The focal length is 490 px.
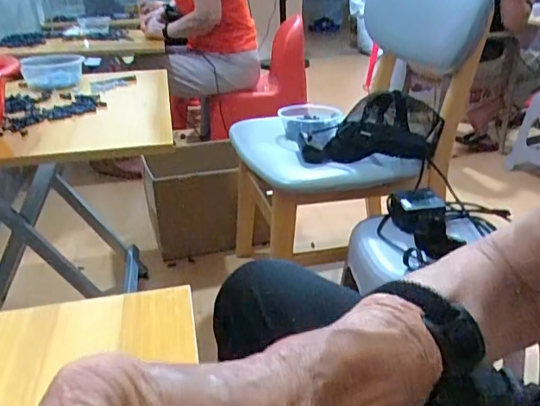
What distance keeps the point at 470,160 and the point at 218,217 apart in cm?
120.0

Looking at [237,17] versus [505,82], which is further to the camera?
[505,82]

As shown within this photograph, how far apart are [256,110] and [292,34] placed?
0.428 m

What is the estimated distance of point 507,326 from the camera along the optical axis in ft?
0.997

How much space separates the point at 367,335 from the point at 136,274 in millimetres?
1130

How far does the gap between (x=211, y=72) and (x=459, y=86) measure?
1.136 metres

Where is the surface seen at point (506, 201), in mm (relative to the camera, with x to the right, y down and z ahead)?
(814, -4, 1686)

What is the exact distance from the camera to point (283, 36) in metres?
1.652

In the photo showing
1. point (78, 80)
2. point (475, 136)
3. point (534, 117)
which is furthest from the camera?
point (475, 136)

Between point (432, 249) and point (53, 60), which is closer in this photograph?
point (432, 249)

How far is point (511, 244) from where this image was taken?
0.295m

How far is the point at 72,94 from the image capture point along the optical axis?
3.442 ft

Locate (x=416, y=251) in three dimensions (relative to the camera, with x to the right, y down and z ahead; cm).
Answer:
(22.9, 7.6, 76.8)

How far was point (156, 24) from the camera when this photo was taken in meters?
1.942

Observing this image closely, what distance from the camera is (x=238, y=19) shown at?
63.55 inches

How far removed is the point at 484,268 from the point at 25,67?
111.6 cm

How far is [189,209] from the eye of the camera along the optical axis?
1339mm

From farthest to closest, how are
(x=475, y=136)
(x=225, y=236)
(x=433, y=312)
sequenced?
(x=475, y=136) > (x=225, y=236) > (x=433, y=312)

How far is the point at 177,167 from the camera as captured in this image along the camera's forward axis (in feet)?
4.112

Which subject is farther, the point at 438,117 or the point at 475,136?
the point at 475,136

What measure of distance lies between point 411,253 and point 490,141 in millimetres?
1546

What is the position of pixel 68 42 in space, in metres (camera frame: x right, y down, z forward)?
(-0.827, -0.657, 2.013)

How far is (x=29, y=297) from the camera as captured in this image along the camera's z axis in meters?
1.302
